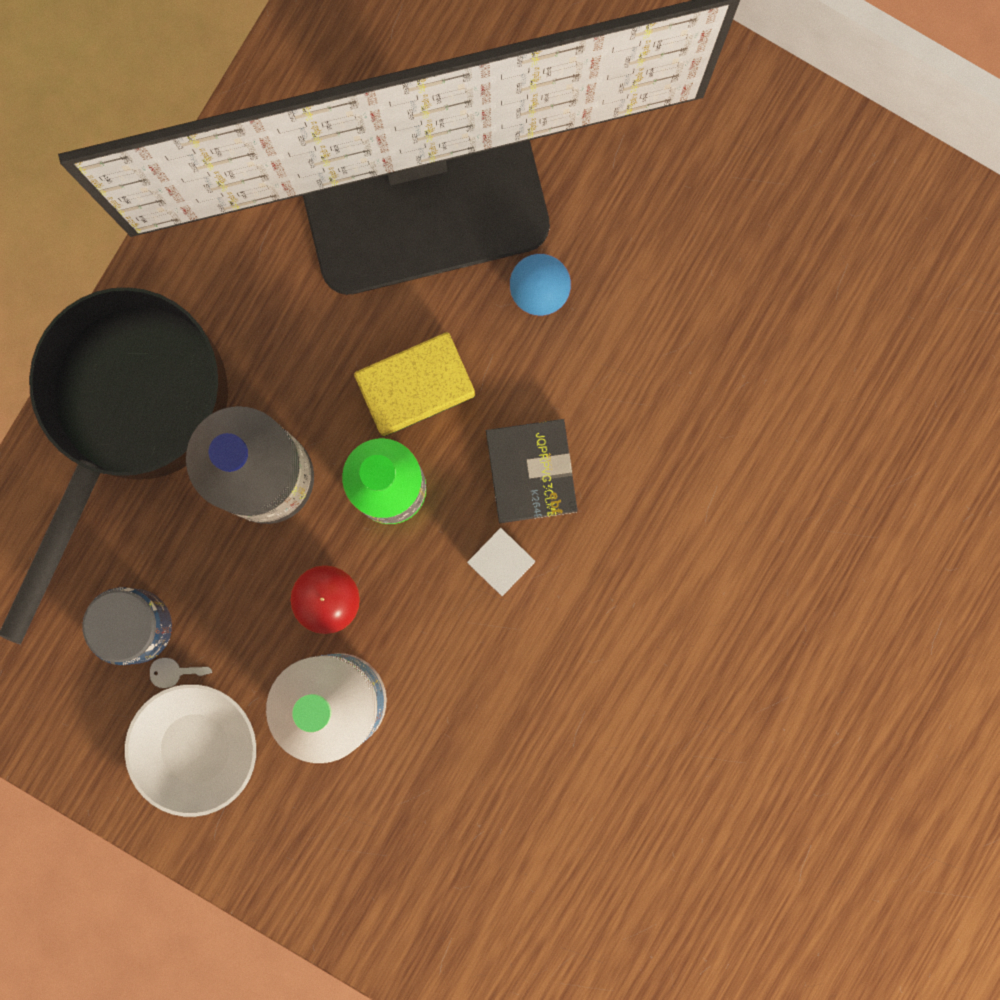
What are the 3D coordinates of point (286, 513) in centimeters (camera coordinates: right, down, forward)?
(-19.4, 1.2, 208.2)

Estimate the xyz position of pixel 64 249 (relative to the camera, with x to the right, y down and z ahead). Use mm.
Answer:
(-587, -338, 3084)

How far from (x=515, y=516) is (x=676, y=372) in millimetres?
206

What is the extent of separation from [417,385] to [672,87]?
0.362 metres

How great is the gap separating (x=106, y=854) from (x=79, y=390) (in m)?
1.071

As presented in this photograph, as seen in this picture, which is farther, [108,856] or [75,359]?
[108,856]

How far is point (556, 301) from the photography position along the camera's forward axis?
210.7 cm

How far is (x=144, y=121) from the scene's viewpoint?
309.3 centimetres

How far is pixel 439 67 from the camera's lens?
1.724 m

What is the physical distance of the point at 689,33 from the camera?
179.5 cm

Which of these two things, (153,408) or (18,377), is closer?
(153,408)

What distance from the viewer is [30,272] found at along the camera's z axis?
3082 mm

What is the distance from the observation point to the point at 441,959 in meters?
2.118

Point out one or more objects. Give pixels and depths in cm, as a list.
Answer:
- block [501, 562]: 209.4 cm
- pot [115, 406]: 214.3 cm

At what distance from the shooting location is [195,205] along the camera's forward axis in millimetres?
1979

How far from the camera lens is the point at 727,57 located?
216.4 cm

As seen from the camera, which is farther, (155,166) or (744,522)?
(744,522)

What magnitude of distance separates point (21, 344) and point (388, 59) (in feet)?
3.541
